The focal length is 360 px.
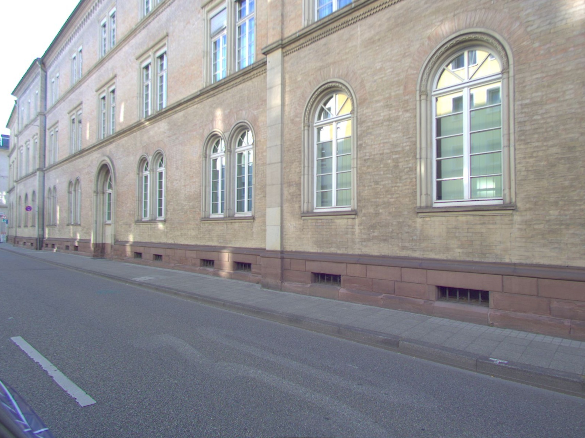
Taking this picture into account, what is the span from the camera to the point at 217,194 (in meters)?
12.4

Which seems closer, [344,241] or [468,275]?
[468,275]

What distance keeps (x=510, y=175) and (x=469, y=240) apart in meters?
1.14

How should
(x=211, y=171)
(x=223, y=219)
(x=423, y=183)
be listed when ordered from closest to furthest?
(x=423, y=183)
(x=223, y=219)
(x=211, y=171)

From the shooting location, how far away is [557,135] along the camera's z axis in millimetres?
4980

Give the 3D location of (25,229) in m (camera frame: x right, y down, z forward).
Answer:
(-22.43, 0.81, 31.20)

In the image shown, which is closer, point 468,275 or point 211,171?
point 468,275

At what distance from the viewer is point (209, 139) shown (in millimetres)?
11949

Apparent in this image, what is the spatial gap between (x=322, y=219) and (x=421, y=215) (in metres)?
2.30

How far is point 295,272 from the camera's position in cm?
840

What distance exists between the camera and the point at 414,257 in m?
6.44

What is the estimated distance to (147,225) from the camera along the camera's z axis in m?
15.0

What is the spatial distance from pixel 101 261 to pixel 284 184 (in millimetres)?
13264

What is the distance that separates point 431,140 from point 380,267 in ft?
7.90

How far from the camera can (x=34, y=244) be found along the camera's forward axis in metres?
27.7

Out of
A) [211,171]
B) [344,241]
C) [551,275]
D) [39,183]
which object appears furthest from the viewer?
[39,183]

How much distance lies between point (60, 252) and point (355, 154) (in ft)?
76.9

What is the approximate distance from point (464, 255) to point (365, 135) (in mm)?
2921

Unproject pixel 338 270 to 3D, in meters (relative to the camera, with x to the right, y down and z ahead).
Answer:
(0.96, 1.04, 7.55)

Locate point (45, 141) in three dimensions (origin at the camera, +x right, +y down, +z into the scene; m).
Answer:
(-18.74, -5.75, 28.14)

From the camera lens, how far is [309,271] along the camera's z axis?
26.5ft

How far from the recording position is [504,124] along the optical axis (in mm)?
6081

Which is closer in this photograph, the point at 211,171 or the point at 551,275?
the point at 551,275
